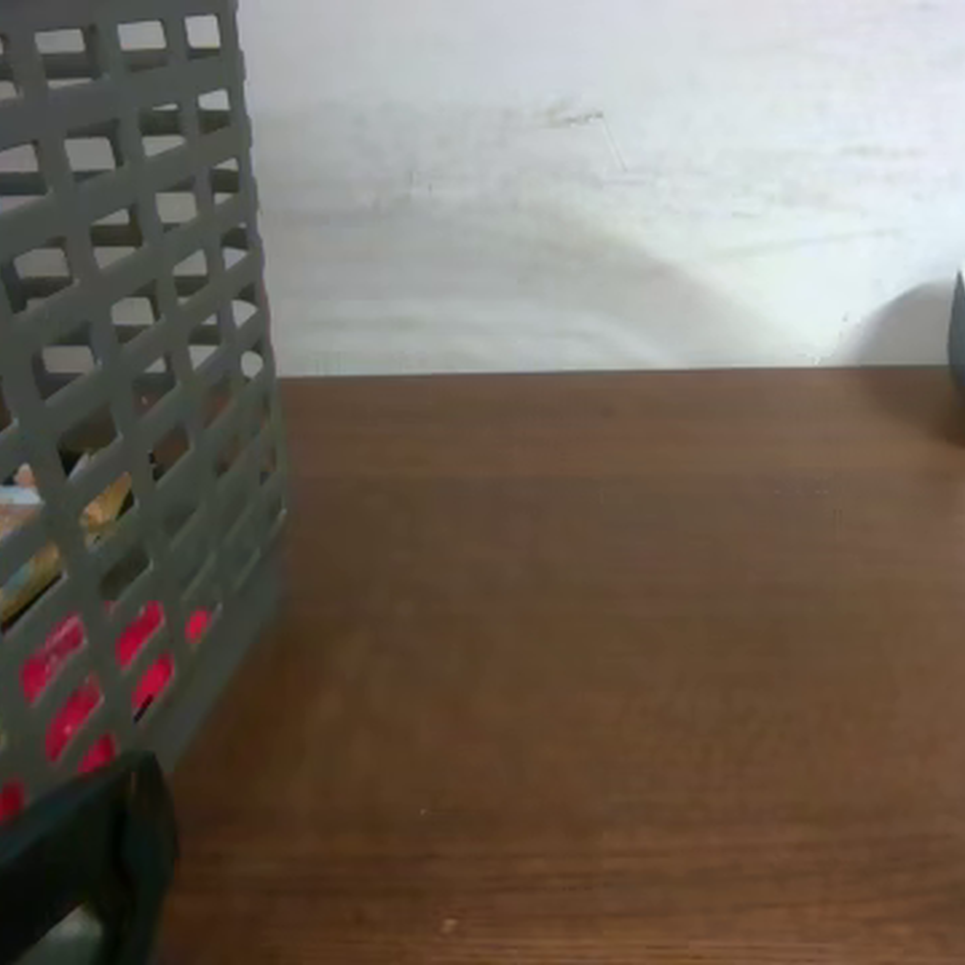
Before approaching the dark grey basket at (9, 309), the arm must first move thirteen centimetres to the left and two centimetres up.
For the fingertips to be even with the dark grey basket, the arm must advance twelve centimetres.
